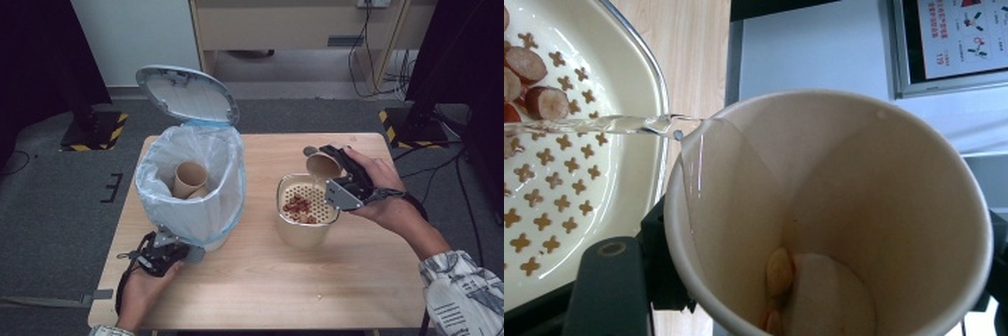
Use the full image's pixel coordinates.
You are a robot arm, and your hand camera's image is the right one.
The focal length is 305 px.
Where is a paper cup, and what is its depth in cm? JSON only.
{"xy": [828, 210], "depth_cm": 12.9}
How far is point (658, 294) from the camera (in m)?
0.073
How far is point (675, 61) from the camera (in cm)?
39.0
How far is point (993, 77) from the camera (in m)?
1.305
